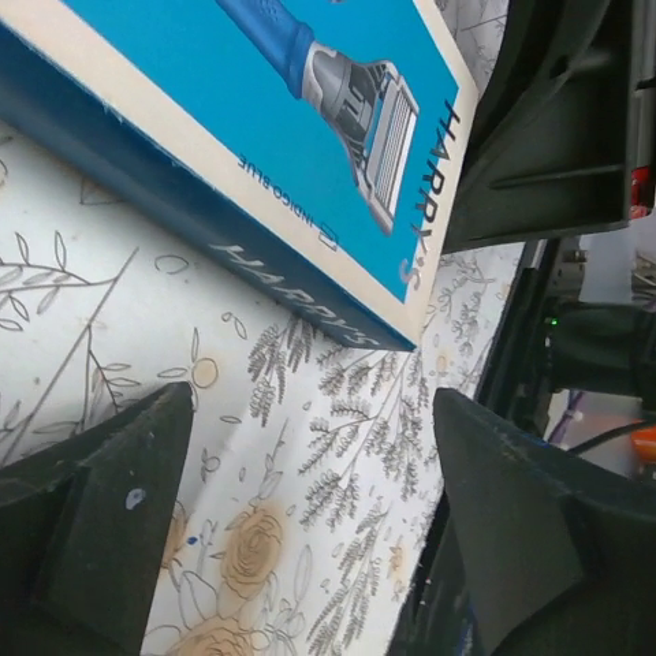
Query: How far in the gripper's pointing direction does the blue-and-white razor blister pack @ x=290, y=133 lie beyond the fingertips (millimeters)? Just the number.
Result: 42
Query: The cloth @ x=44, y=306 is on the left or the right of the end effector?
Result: left
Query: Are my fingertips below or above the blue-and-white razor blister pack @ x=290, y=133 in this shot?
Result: below
